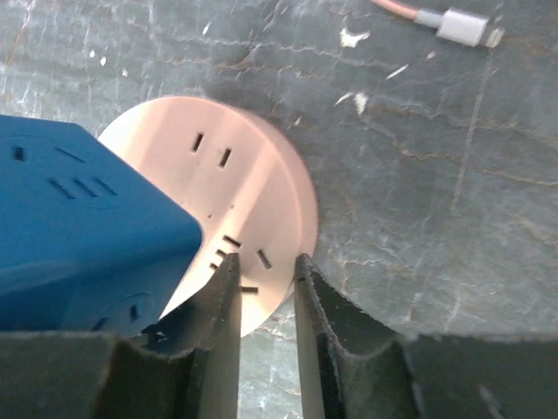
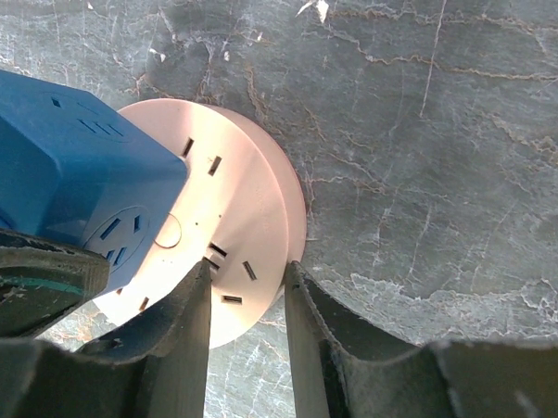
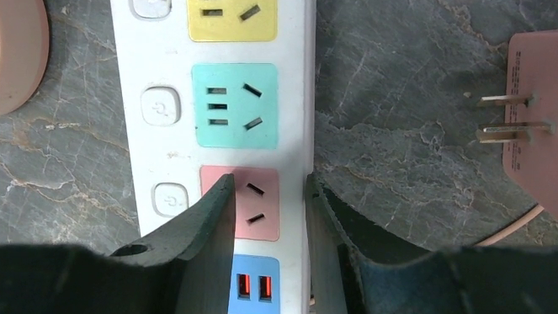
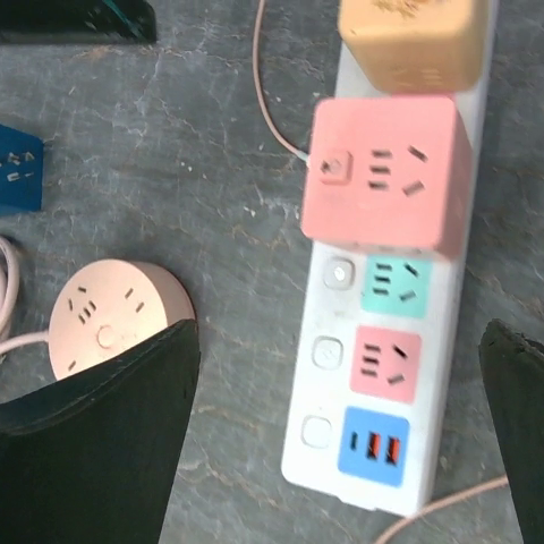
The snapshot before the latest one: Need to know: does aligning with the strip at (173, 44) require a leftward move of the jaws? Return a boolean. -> True
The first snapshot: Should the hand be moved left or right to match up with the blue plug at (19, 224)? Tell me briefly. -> Left, as far as I can tell.
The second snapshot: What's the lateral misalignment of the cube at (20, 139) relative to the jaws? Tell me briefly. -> My estimate is 5.5 centimeters to the left.
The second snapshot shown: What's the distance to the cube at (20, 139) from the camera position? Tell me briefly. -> About 9.7 centimeters from the camera.
